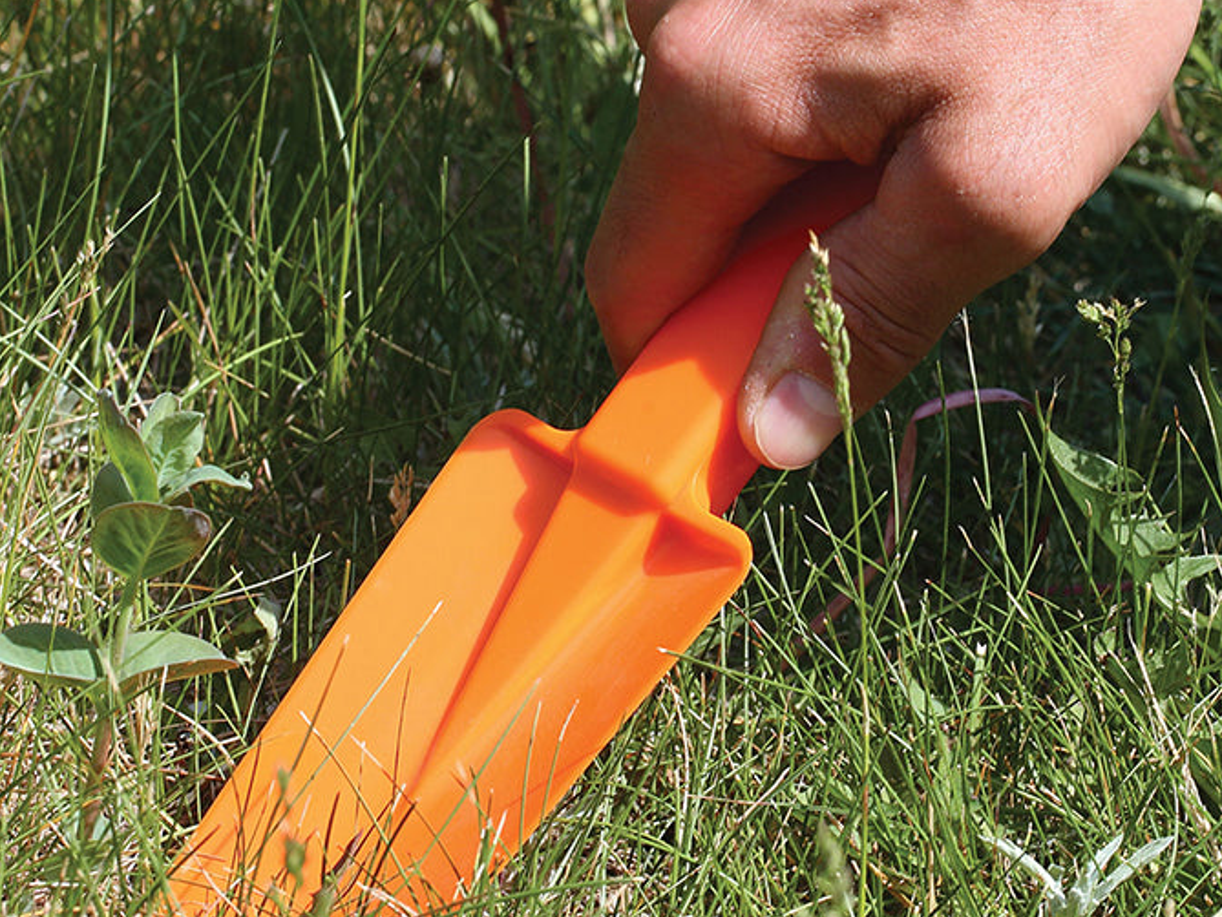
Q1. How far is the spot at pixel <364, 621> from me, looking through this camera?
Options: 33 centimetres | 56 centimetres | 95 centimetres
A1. 56 centimetres

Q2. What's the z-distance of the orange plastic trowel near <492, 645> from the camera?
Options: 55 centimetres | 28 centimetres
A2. 55 centimetres

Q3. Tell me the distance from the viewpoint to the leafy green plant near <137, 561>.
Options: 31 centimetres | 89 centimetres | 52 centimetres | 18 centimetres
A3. 52 centimetres

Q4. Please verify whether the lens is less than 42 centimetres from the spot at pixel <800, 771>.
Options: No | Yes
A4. No

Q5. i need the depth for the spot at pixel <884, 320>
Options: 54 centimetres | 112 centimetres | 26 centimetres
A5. 54 centimetres

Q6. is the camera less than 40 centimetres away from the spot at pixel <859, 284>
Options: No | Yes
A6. No

